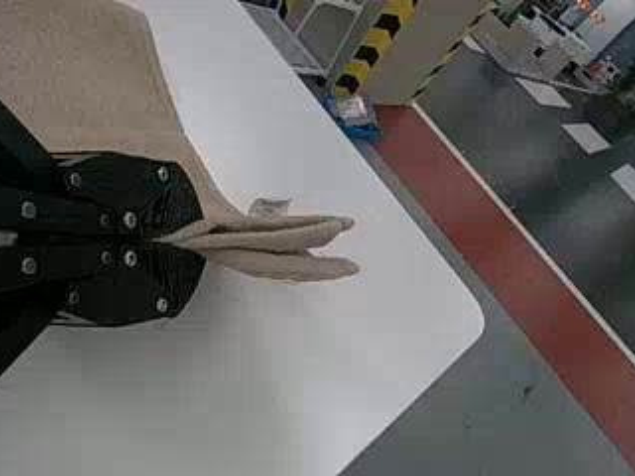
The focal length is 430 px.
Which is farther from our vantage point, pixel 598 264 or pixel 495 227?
pixel 598 264

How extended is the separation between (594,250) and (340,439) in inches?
145.69

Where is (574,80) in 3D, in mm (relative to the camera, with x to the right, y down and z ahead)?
(5547, -3410, 8831)

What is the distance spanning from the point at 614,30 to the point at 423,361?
11.57 m

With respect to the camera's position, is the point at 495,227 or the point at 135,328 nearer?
the point at 135,328

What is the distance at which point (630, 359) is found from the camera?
245.0 centimetres

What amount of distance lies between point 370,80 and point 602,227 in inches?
109.45

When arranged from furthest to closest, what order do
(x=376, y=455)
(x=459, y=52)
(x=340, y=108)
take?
(x=459, y=52) > (x=340, y=108) > (x=376, y=455)

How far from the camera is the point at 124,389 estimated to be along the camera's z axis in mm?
248

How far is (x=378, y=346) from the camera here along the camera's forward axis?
1.189 feet

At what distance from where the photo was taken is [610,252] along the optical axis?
3437 millimetres

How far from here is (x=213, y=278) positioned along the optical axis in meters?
0.32

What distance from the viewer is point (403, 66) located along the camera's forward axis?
251.0 cm

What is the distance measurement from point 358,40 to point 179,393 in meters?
2.32

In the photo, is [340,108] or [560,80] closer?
[340,108]

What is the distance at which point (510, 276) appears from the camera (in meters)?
2.31

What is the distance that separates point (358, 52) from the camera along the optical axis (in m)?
2.29

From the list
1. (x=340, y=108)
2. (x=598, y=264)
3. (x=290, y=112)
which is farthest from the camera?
(x=598, y=264)

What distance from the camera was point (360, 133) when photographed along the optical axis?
2.25m

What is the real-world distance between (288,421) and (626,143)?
9571 mm

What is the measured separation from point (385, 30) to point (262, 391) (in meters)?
2.26

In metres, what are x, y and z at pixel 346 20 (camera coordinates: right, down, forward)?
(0.156, -1.155, 2.269)

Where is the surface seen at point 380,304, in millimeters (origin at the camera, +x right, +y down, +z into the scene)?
(58, 61, 394)
